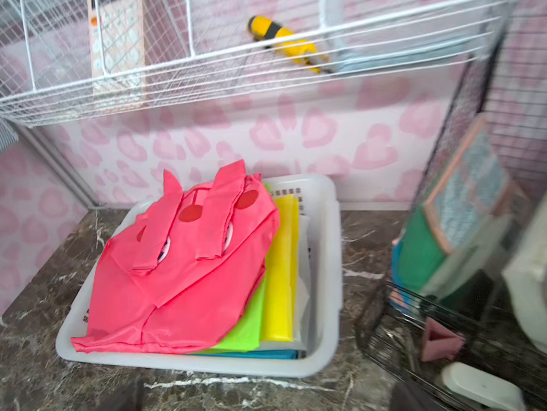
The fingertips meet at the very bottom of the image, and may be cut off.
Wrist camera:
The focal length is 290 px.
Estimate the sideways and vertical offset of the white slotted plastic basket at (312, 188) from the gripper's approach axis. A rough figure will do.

Right by 7 cm and down by 4 cm

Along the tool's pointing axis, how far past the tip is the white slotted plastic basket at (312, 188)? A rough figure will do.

34 cm

